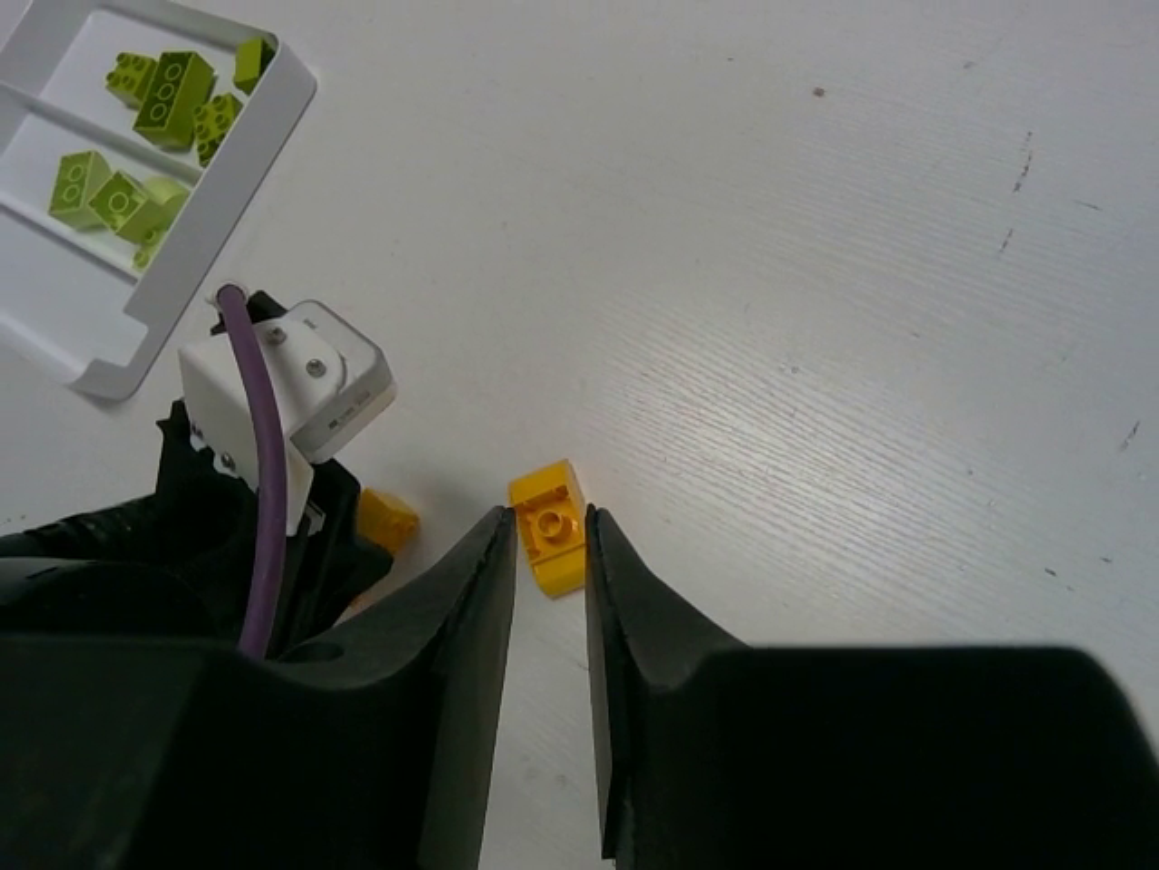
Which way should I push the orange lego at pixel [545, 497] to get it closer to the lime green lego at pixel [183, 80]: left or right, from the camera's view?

Left.

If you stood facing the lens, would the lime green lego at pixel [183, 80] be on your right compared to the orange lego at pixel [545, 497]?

Yes.

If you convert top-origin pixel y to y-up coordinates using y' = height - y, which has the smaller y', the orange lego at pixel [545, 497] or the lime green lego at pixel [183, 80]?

The orange lego.

